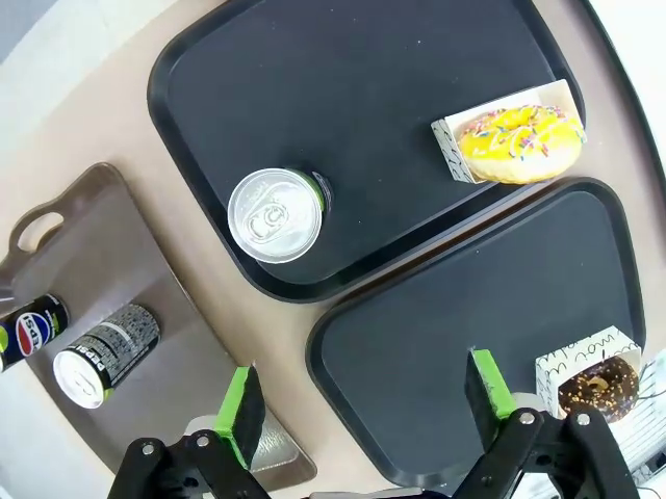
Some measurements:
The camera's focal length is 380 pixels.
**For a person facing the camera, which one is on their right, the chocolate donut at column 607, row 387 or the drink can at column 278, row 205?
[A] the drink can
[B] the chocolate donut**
[A] the drink can

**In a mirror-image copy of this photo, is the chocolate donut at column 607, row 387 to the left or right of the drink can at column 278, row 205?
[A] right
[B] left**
[B] left

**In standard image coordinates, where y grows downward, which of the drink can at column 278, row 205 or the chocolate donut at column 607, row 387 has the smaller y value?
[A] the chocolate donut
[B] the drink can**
[B] the drink can

